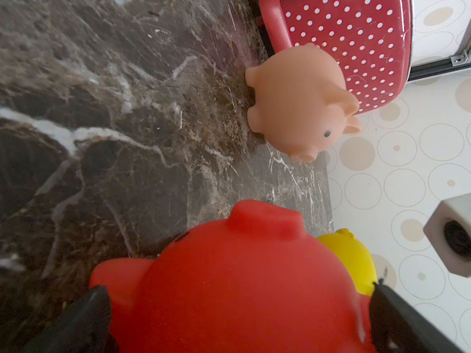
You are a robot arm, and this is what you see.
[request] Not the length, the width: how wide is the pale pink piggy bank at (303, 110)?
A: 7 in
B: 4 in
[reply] B: 4 in
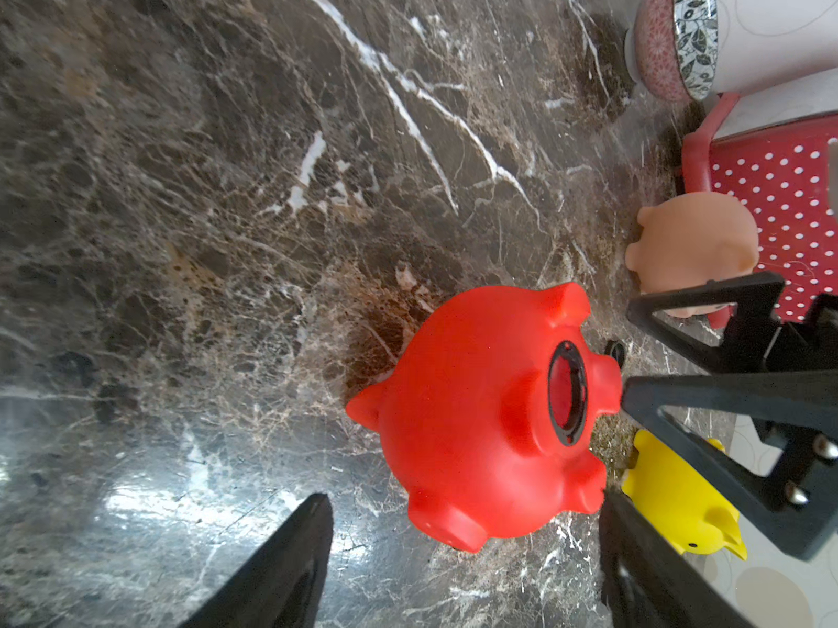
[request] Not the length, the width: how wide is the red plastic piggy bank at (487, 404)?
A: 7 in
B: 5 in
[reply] B: 5 in
